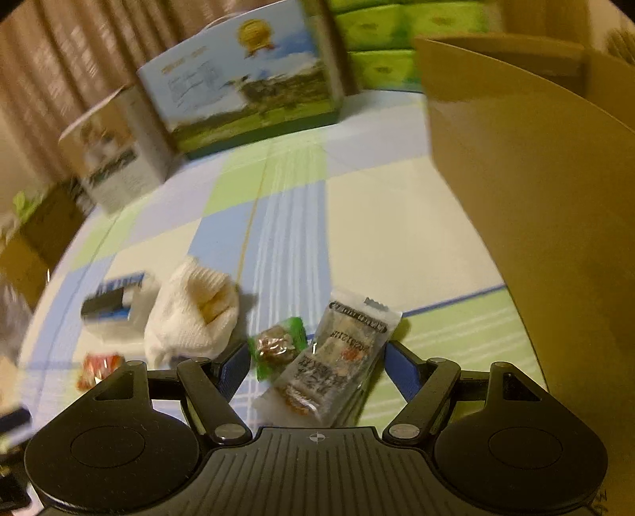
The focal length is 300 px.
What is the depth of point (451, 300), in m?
0.172
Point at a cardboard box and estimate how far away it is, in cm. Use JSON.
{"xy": [115, 147], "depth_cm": 36.0}
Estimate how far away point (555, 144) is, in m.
0.071
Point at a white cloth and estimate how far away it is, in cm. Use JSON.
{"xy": [193, 319], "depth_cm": 15.7}
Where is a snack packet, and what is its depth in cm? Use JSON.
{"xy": [312, 391], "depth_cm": 12.7}
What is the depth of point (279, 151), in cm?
37.2
